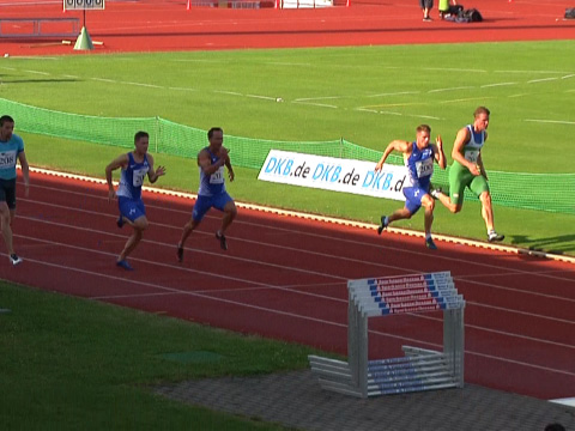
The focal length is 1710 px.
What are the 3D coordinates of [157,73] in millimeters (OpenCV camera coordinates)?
(-3654, -3992, 48164)

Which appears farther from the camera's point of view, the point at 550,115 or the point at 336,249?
the point at 550,115

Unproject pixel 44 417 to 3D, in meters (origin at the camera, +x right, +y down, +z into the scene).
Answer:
(-2.00, 1.67, 14.12)

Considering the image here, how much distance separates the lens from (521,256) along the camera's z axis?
23.3m

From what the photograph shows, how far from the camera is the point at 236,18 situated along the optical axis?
2748 inches

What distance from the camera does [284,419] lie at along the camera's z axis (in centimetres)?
1438

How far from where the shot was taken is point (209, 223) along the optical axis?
85.3ft

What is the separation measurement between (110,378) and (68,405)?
111 cm

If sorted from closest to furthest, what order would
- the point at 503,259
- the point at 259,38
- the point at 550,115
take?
the point at 503,259
the point at 550,115
the point at 259,38

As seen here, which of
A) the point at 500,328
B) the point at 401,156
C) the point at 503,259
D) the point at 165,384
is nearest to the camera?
the point at 165,384

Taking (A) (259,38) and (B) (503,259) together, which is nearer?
(B) (503,259)

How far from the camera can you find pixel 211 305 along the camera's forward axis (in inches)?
771

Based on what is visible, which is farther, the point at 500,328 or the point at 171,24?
the point at 171,24

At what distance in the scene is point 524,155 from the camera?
3330 centimetres

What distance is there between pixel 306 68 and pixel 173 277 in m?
28.8

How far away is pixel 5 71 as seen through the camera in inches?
1885

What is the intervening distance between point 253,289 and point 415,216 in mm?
6556

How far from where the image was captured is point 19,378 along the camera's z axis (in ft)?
51.1

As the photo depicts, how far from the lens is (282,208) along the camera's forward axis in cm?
2719

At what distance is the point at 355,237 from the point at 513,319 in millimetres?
5851

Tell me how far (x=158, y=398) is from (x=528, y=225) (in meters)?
11.8

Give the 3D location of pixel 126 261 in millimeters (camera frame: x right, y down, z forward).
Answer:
(-2077, 595, 22078)

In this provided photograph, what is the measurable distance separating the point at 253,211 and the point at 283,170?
10.4 ft
